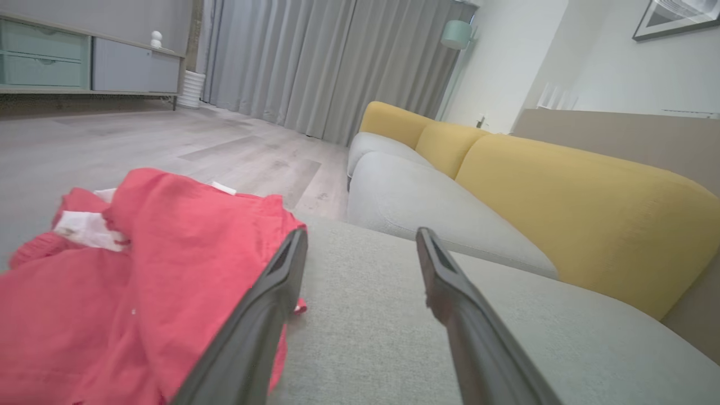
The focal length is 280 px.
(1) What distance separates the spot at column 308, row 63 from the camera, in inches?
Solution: 129.2
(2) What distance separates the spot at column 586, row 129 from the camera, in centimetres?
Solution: 122.2
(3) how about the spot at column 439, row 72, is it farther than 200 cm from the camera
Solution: Yes
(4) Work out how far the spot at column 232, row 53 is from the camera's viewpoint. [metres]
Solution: 3.206
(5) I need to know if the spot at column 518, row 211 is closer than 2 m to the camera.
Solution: Yes
